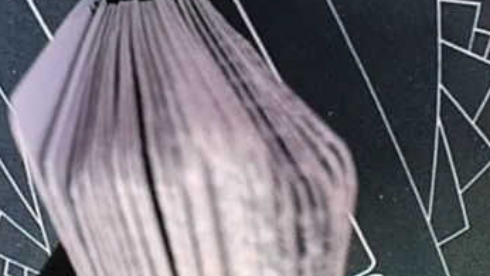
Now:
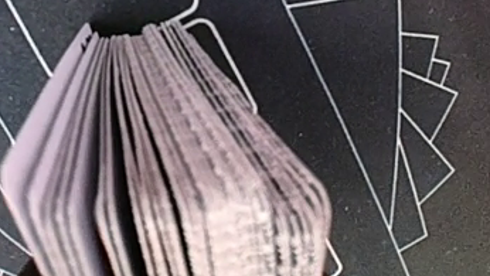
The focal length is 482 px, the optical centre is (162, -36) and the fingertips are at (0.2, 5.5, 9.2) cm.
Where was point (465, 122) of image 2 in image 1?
out of view
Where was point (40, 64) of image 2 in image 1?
[44, 34]
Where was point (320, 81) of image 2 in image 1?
[351, 52]
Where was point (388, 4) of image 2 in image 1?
out of view
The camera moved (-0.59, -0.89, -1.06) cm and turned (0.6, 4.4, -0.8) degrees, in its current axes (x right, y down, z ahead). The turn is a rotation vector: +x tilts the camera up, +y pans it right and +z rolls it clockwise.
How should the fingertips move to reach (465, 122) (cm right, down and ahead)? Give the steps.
Match in image 1: out of view, so can't triangulate
Depth ≈ 12.9 cm
Right of the camera ≈ 9.8 cm
Down from the camera ≈ 5.1 cm
From the fingertips = (right, down, depth) − fingertips = (9.8, 5.1, 12.9) − (0.2, 5.5, 9.2) = (9.6, -0.4, 3.7) cm
Between the fingers? no
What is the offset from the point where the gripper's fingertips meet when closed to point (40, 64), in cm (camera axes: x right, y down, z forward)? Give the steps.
Match in image 1: (44, 34)
Lens distortion: small
Without the rotation = (44, 34) rotated by (-0.6, -4.4, 0.8) degrees = (3, 39)
Parallax in x = 3 − 40 = -37 px
Pixels from centre = 3 − 162 = -159 px
Depth = (focal length × move right − pixels from centre × move ahead) ÷ parallax = (482 × (-0.59) − (-159) × (-1.06)) ÷ (-37) = (-284.38 − 168.54) ÷ (-37) = -452.92 ÷ (-37) = 12.2 cm
Right of the camera = (x − centre x) × depth ÷ focal length = (40 − 162) × 12.2 ÷ 482 = -3.1 cm
Down from the camera = (y − centre y) × depth ÷ focal length = (64 − (-36)) × 12.2 ÷ 482 = 2.5 cm
From the fingertips = (right, down, depth) − fingertips = (-3.1, 2.5, 12.2) − (0.2, 5.5, 9.2) = (-3.3, -3.0, 3.0) cm
Between the fingers? no
